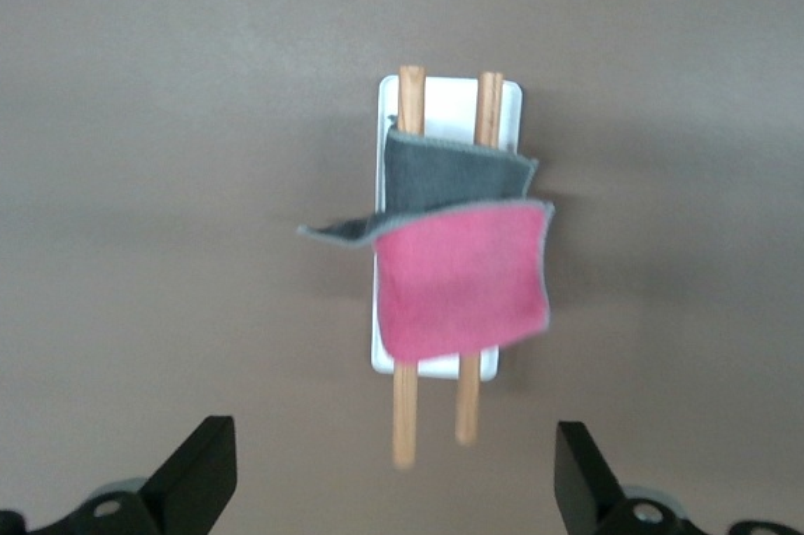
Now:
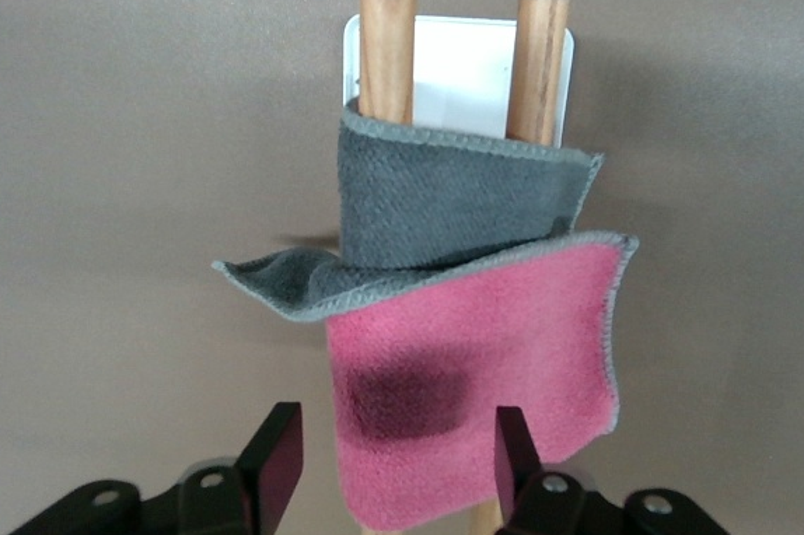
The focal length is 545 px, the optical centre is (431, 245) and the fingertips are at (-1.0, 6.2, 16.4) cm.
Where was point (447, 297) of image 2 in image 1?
[442, 225]
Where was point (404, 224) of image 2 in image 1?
[420, 186]
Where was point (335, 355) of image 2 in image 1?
[381, 256]
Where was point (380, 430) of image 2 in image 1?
[406, 298]
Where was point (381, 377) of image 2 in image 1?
[407, 266]
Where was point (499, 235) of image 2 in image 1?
[469, 193]
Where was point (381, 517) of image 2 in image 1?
[407, 353]
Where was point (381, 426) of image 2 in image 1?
[407, 295]
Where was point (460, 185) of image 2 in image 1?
[448, 166]
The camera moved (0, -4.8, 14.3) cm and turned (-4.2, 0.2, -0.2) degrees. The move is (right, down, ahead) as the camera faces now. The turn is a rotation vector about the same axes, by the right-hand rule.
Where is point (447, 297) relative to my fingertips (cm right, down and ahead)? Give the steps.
Match in image 1: (442, 225)
Lens distortion: small
With the camera's turn undone = (442, 225) rotated by (4.2, -0.2, 0.2) degrees = (440, 185)
Parallax in y = 185 - 297 = -112 px
Pixels from centre = 185 - 245 = -60 px
Depth = (focal length × move down - pixels from centre × move ahead) / parallax = (545 × (-4.8) - (-60) × 14.3) / (-112) = (-2616 - (-858)) / (-112) = -1758 / (-112) = 15.7 cm
Right of the camera = (x - centre x) × depth / focal length = (447 - 431) × 15.7 / 545 = 0.5 cm
Down from the camera = (y - centre y) × depth / focal length = (297 - 245) × 15.7 / 545 = 1.5 cm
From the fingertips = (right, down, depth) - fingertips = (0.5, 1.5, 15.7) - (-1.0, 6.2, 16.4) = (1.5, -4.7, -0.7) cm
Would closing now pinch that exact spot? no
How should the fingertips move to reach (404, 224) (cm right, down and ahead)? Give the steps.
Match in image 1: (420, 186)
Lens distortion: small
With the camera's turn undone = (420, 186) rotated by (4.2, -0.2, 0.2) degrees = (418, 145)
Parallax in y = 145 - 224 = -79 px
Pixels from centre = 145 - 245 = -100 px
Depth = (focal length × move down - pixels from centre × move ahead) / parallax = (545 × (-4.8) - (-100) × 14.3) / (-79) = (-2616 - (-1430)) / (-79) = -1186 / (-79) = 15.0 cm
Right of the camera = (x - centre x) × depth / focal length = (404 - 431) × 15.0 / 545 = -0.7 cm
Down from the camera = (y - centre y) × depth / focal length = (224 - 245) × 15.0 / 545 = -0.6 cm
From the fingertips = (right, down, depth) - fingertips = (-0.7, -0.6, 15.0) - (-1.0, 6.2, 16.4) = (0.3, -6.8, -1.4) cm
Would closing now pinch that exact spot? no
